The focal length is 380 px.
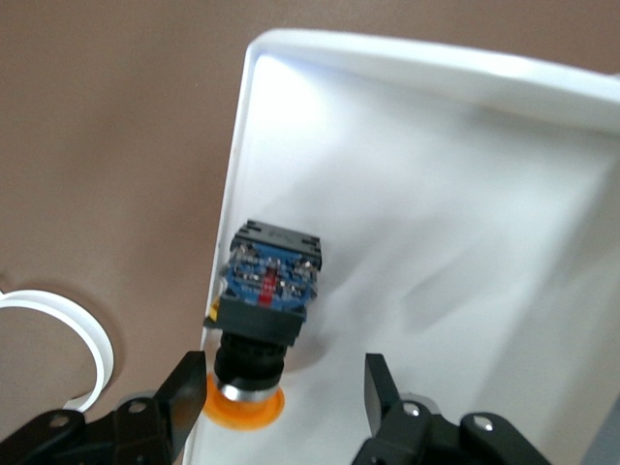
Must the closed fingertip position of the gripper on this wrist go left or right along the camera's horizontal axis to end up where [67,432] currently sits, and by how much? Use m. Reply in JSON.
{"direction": "left", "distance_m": 0.056}

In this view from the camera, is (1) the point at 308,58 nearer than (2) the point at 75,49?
Yes

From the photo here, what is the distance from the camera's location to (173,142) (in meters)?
0.361

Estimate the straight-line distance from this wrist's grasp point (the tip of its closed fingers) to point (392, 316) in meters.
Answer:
0.067

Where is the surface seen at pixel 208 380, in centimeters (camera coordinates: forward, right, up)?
(17.4, -4.8, -6.8)

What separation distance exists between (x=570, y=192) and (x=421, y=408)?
0.132 metres

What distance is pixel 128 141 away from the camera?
0.361m

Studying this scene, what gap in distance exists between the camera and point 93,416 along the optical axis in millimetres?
461

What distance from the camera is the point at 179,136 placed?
14.12 inches

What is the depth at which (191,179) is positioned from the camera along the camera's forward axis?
0.371 metres

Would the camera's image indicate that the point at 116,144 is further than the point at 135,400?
Yes

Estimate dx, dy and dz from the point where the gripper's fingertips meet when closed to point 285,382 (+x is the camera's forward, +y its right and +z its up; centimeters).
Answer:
(5.2, -0.5, -2.6)

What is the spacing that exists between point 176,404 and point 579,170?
7.70 inches

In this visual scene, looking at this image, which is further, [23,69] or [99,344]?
[99,344]

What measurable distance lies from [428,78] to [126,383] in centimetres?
46.9

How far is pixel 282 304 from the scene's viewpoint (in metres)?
0.155

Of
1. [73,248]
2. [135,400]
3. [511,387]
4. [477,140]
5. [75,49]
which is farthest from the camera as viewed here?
[73,248]

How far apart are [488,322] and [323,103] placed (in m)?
0.142

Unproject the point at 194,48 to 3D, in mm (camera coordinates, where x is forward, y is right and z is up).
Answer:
(336, -107, 167)

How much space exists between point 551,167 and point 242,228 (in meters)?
0.145

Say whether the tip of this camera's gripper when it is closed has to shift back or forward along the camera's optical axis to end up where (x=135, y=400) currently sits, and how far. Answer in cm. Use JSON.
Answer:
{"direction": "back", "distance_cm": 4.8}

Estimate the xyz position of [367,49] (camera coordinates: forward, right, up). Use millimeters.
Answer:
(122, 18, 60)

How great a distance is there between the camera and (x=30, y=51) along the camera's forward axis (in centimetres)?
33.8

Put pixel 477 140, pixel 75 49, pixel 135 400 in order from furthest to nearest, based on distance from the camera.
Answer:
pixel 75 49 > pixel 477 140 > pixel 135 400

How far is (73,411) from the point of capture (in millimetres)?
119

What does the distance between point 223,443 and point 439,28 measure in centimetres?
36.9

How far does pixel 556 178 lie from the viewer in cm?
17.5
